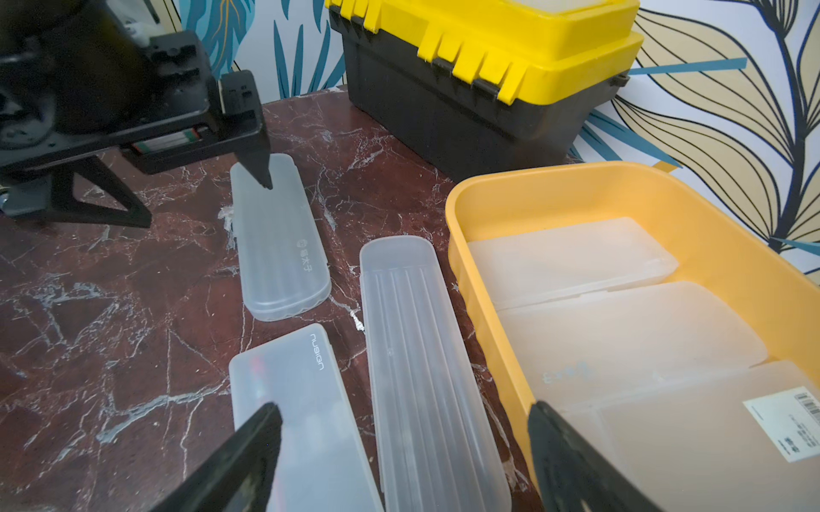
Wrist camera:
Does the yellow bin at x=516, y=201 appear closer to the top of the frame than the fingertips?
Yes.
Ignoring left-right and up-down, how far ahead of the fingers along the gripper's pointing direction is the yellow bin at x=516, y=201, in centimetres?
Approx. 21.8 cm.
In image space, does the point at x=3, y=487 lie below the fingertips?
Yes.
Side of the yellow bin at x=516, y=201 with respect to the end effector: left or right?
Right.
